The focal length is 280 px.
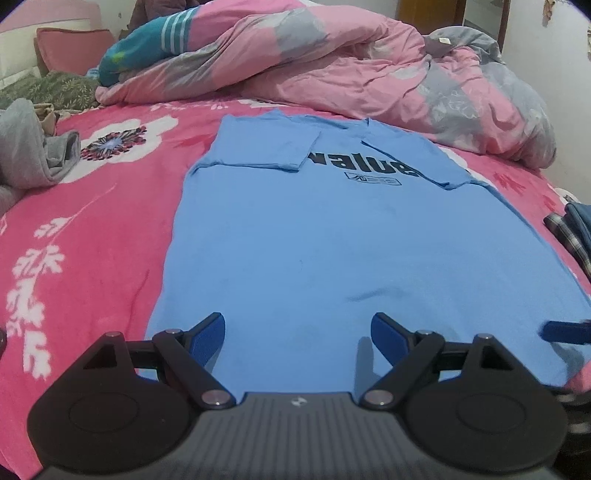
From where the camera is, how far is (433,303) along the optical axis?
193 millimetres

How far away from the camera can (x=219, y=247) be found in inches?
8.31

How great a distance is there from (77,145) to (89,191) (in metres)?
0.15

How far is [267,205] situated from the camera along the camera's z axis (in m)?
0.27

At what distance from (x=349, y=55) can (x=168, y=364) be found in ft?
2.87

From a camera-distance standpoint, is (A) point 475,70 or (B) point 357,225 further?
(A) point 475,70

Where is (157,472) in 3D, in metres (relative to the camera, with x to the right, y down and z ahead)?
(-0.026, 0.041, 0.035)

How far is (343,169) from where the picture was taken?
1.168ft

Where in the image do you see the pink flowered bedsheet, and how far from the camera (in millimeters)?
[92,229], 209 millimeters

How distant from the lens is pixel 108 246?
7.76 inches

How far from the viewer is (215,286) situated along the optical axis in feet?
0.59

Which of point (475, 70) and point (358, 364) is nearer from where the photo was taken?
point (358, 364)

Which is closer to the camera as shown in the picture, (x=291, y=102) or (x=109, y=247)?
(x=109, y=247)

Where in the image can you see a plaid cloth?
(569, 240)

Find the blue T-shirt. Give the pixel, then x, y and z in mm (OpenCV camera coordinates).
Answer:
(332, 251), at (30, -2, 226)

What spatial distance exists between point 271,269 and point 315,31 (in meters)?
0.64

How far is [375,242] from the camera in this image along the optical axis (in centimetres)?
24.2

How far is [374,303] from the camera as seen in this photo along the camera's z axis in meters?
0.19

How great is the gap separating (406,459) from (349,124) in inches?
21.53

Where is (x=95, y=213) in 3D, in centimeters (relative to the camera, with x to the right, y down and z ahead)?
(-20.8, -4.1, 22.8)
